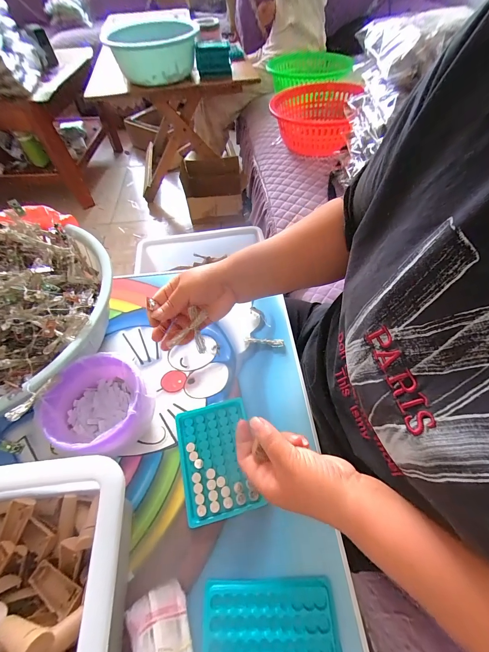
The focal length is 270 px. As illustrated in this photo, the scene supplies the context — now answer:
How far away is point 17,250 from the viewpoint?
1.248 feet

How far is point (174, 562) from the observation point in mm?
297

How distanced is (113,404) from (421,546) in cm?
35.5

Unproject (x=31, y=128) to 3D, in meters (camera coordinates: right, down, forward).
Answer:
(-0.936, -0.867, 1.175)

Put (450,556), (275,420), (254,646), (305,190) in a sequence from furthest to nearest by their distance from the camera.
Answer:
1. (305,190)
2. (275,420)
3. (254,646)
4. (450,556)

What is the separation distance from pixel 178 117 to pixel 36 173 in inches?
30.40

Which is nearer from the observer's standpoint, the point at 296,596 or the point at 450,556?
the point at 450,556

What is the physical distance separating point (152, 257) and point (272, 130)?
66.3 centimetres

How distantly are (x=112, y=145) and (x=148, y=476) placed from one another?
6.730 feet

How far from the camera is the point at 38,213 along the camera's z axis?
431 millimetres

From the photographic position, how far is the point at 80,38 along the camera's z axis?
4.892 feet

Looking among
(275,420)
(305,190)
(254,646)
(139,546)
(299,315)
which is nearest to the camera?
(254,646)

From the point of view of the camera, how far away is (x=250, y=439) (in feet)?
0.975

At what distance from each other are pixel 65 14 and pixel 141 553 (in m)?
2.853

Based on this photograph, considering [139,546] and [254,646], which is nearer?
[254,646]

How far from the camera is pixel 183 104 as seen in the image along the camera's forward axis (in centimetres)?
124.0

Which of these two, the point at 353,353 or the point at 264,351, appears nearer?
the point at 353,353

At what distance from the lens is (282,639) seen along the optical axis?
0.258 metres

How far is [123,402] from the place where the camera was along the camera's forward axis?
361mm

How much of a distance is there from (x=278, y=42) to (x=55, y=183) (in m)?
1.375

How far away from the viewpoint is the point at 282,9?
3.834ft

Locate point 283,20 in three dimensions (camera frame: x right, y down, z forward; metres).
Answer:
(0.177, -1.392, 1.221)

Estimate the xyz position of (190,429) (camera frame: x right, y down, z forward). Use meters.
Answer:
(-0.074, 0.141, 0.364)
